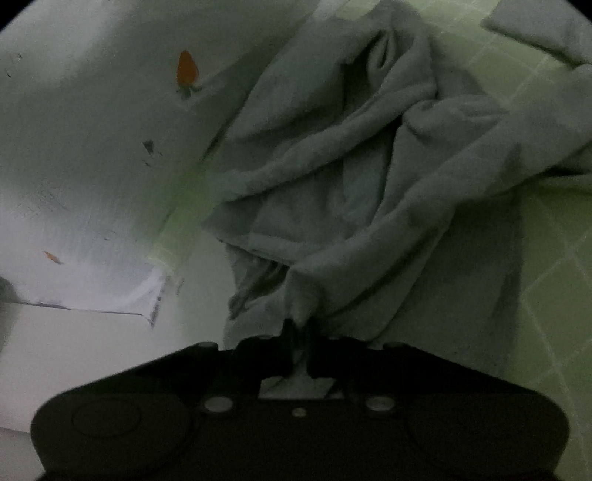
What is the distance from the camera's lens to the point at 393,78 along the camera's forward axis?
0.502 ft

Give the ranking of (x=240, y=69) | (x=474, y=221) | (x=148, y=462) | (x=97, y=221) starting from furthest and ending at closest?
1. (x=97, y=221)
2. (x=240, y=69)
3. (x=474, y=221)
4. (x=148, y=462)

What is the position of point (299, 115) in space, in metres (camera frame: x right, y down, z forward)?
(-0.004, -0.131, 0.228)

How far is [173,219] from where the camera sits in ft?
1.578

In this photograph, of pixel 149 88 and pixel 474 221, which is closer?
pixel 474 221

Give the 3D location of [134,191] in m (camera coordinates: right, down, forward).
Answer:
(-0.280, -0.112, 0.386)

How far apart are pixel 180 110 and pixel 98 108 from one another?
0.394ft

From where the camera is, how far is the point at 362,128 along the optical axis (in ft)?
0.550

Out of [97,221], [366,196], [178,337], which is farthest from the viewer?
[178,337]

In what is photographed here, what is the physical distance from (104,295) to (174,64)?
550mm

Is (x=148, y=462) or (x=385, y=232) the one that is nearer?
(x=148, y=462)

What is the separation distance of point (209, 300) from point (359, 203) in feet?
0.976

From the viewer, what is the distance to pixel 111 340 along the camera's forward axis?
68.7 cm

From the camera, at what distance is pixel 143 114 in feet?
0.954

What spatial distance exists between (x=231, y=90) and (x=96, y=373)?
0.843 meters

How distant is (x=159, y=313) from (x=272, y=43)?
2.159 feet

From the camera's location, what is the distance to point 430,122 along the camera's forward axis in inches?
5.35

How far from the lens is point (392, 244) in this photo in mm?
139

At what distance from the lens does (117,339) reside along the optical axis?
0.692 metres

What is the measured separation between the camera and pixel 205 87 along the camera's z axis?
0.307 meters

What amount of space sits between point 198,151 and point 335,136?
0.996ft

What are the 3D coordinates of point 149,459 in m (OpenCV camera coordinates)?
(-0.028, 0.036, 0.034)

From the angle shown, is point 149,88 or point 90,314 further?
point 90,314
